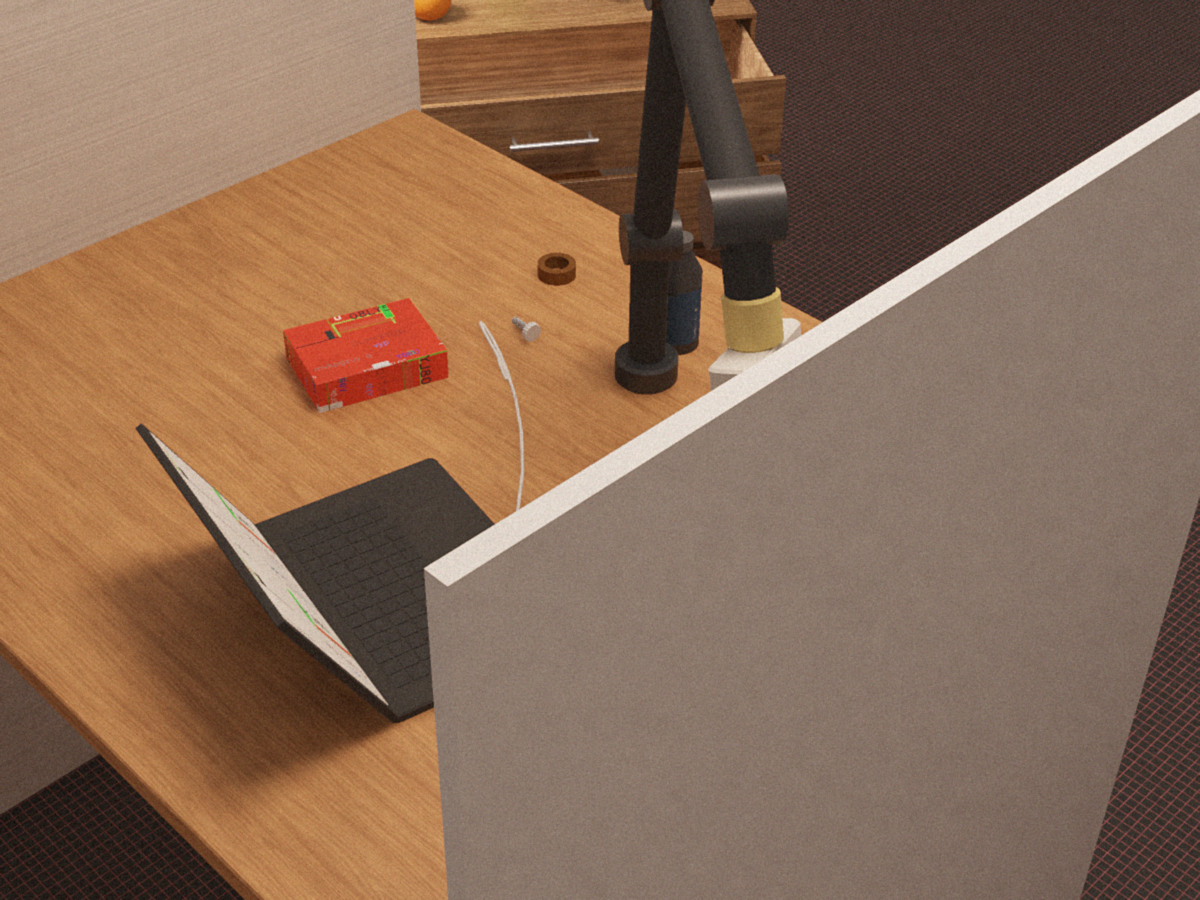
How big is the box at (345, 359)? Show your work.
Actual size ≈ 17.1 cm
Edge pixels: (296, 373), (435, 334)
Apparent size = √((435 - 296)² + (373 - 334)²) = 144 px
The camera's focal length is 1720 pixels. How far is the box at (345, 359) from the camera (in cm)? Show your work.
Distance from the camera = focal length × actual size / apparent size = 1720 × 17.1 / 144 = 204.3 cm
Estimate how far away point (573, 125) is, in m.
2.886
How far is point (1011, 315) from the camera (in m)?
1.308
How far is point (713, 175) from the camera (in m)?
1.438
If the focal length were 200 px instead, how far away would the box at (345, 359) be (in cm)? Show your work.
Distance from the camera = focal length × actual size / apparent size = 200 × 17.1 / 144 = 23.8 cm
